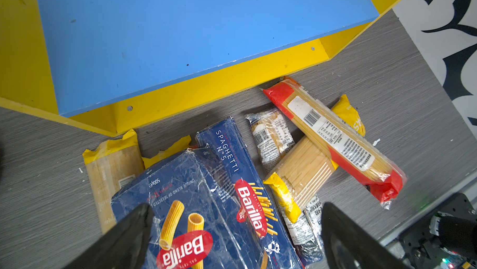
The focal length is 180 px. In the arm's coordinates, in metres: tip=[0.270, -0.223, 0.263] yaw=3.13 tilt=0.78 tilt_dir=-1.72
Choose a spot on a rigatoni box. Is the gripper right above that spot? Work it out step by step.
Rigatoni box: at (194, 208)
Going straight down, the gripper lands at: (217, 191)
Gap right in the image ≈ -0.029 m
Gap up in the image ≈ -0.019 m
Image right, in the arm's axes = (cos(yaw), sin(yaw)) = (cos(3.13), sin(3.13)) = (-1.000, 0.012)
Image up, in the arm's axes = (-sin(yaw), cos(yaw)) = (-0.012, -1.000)
Move = gap right × image right + gap up × image up = -0.029 × (-1.000, 0.012) + (-0.019) × (-0.012, -1.000) = (0.029, 0.019) m
Target = tip + move = (0.270, -0.223) + (0.029, 0.019) = (0.299, -0.204) m
Length of the move = √(0.029² + 0.019²) = 0.035 m
Lined up (within 0.02 m)? 0.035 ≥ 0.02, so no
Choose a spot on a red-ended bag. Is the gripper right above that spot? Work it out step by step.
Red-ended bag: at (335, 137)
Going straight down, the gripper lands at: (217, 191)
Gap right in the image ≈ 0.211 m
Gap up in the image ≈ 0.074 m
Image right, in the arm's axes = (cos(yaw), sin(yaw)) = (cos(3.13), sin(3.13)) = (-1.000, 0.012)
Image up, in the arm's axes = (-sin(yaw), cos(yaw)) = (-0.012, -1.000)
Move = gap right × image right + gap up × image up = 0.211 × (-1.000, 0.012) + 0.074 × (-0.012, -1.000) = (-0.212, -0.071) m
Target = tip + move = (0.270, -0.223) + (-0.212, -0.071) = (0.058, -0.294) m
Length of the move = √((-0.212)² + (-0.071)²) = 0.224 m
Lined up (within 0.02 m)? 0.224 ≥ 0.02, so no
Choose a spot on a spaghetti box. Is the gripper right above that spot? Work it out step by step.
Spaghetti box: at (237, 164)
Going straight down, the gripper lands at: (217, 191)
Gap right in the image ≈ 0.036 m
Gap up in the image ≈ 0.032 m
Image right, in the arm's axes = (cos(yaw), sin(yaw)) = (cos(3.13), sin(3.13)) = (-1.000, 0.012)
Image up, in the arm's axes = (-sin(yaw), cos(yaw)) = (-0.012, -1.000)
Move = gap right × image right + gap up × image up = 0.036 × (-1.000, 0.012) + 0.032 × (-0.012, -1.000) = (-0.036, -0.032) m
Target = tip + move = (0.270, -0.223) + (-0.036, -0.032) = (0.234, -0.255) m
Length of the move = √((-0.036)² + (-0.032)²) = 0.048 m
Lined up (within 0.02 m)? 0.048 ≥ 0.02, so no
